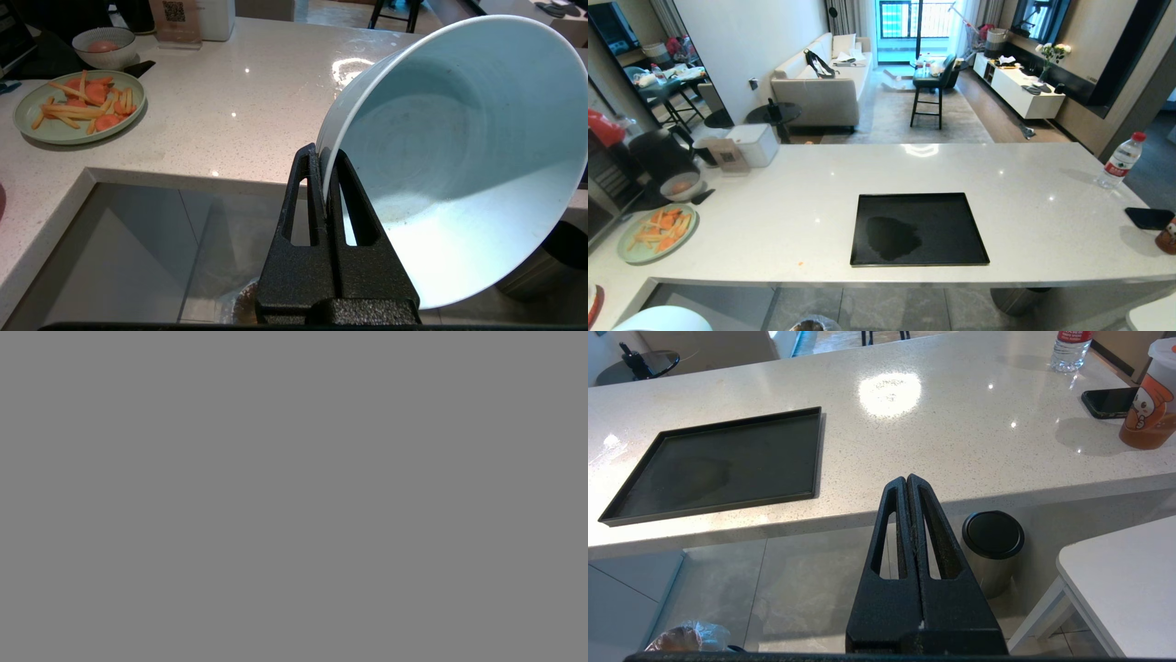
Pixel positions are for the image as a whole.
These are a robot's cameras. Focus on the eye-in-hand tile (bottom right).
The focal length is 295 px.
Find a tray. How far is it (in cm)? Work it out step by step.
Location: (716, 459)
Opposite edges: (625, 480), (820, 451)
Size in the image = sqrt((820 - 625)**2 + (480 - 451)**2) = 197 px
Real size ~ 35.6 cm
Depth = focal length * real size / size in the image = 295 * 35.6 / 197 = 53.3 cm
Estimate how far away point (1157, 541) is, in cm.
46.1
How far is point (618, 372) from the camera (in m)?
1.647
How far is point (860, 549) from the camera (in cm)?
133.5
